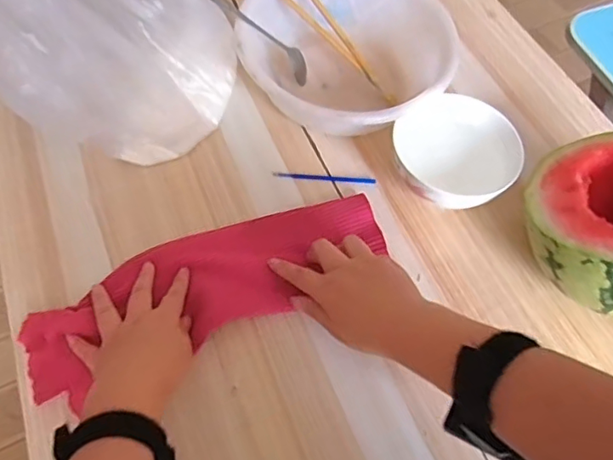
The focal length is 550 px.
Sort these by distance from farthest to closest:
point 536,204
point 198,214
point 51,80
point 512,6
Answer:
point 512,6
point 198,214
point 536,204
point 51,80

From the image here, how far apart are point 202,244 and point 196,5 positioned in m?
0.256

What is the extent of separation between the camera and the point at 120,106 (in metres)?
0.499

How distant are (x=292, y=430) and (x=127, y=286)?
193 mm

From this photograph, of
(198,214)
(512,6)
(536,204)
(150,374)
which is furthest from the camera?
(512,6)

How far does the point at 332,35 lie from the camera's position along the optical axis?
0.632m

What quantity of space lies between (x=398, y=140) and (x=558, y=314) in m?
0.223

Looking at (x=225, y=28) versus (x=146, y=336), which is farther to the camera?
(x=225, y=28)

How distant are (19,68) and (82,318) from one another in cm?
22.3

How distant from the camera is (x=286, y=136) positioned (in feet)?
2.026

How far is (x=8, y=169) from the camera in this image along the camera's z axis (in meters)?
0.565

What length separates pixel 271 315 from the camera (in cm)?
51.7

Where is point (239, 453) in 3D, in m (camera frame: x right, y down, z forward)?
(-0.056, 0.182, 0.458)

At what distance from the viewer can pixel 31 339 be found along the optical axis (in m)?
0.475

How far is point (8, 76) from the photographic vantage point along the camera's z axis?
0.431 m

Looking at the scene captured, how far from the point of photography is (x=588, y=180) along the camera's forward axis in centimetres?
51.7

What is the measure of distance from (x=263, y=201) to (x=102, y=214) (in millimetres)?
167

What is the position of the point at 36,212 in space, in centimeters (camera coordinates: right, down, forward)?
(-27.7, -1.7, 54.4)

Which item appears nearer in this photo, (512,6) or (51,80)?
(51,80)

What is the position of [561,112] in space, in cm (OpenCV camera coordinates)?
(30.5, -14.2, 66.9)

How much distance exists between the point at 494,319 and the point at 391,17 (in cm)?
38.2

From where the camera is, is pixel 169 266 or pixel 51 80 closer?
pixel 51 80

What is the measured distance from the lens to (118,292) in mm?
493
